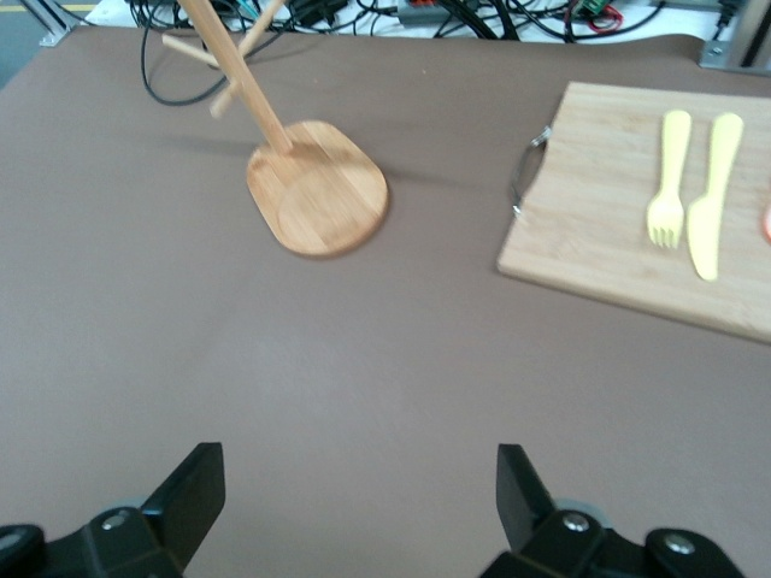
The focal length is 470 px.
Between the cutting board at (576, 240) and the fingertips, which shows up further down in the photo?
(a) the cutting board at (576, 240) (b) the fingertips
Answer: b
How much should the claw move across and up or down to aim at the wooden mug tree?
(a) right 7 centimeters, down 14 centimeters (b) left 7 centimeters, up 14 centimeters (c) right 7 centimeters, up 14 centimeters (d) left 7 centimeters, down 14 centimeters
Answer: b
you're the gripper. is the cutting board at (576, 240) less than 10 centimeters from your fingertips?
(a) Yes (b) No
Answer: b
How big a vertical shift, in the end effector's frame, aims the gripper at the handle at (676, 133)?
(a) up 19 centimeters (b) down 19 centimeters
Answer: a
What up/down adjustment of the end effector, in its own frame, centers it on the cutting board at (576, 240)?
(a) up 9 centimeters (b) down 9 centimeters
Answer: a
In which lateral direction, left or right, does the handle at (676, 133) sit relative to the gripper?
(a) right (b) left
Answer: a
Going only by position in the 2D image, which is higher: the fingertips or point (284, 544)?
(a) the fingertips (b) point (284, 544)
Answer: a
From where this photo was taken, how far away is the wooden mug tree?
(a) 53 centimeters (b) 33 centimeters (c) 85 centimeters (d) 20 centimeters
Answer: a
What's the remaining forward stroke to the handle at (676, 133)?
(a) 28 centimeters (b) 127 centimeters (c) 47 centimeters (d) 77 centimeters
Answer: a
